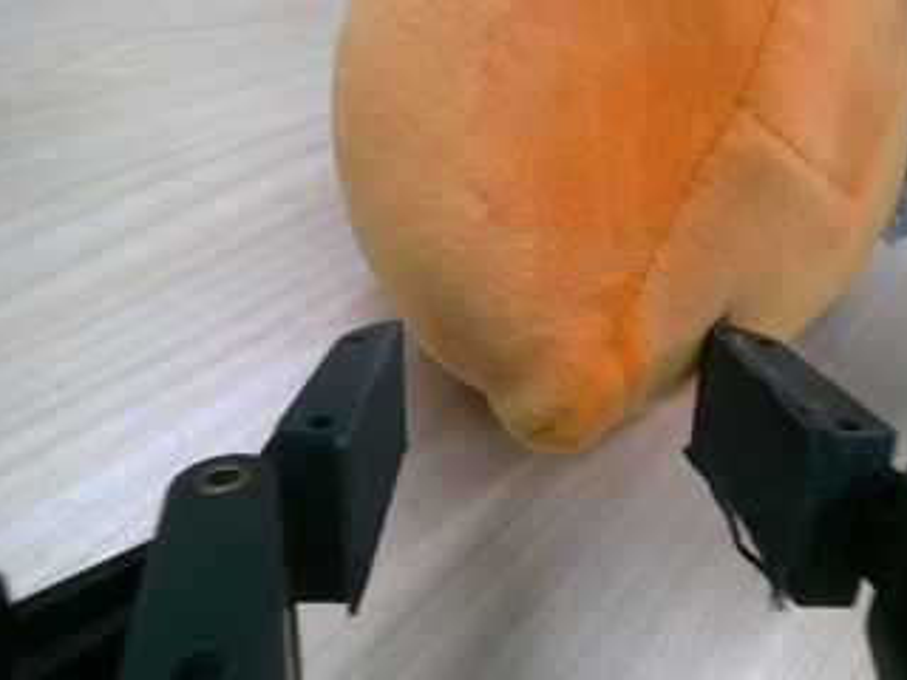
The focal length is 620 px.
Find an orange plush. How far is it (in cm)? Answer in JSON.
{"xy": [622, 162], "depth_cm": 9.9}
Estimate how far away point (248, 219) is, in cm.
17.8
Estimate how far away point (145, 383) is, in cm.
13.9
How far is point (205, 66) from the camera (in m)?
0.222
